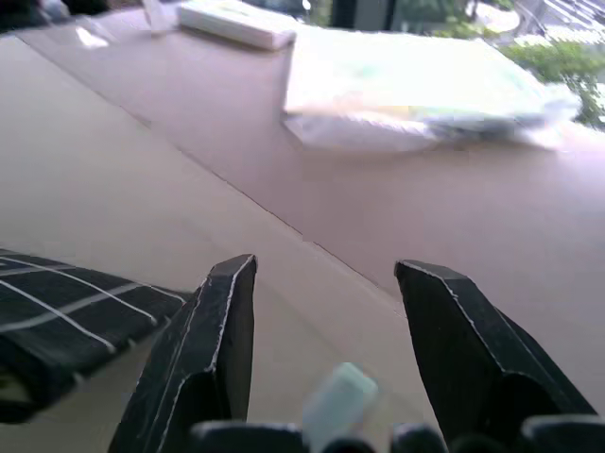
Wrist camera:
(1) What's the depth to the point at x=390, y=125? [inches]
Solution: Close to 15.9in.
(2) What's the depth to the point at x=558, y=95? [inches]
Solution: Close to 17.2in.
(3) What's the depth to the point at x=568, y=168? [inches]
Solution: Close to 16.3in.
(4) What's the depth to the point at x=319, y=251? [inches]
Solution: Close to 11.9in.
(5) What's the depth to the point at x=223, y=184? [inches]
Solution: Close to 14.1in.
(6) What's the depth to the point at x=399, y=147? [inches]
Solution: Close to 15.9in.
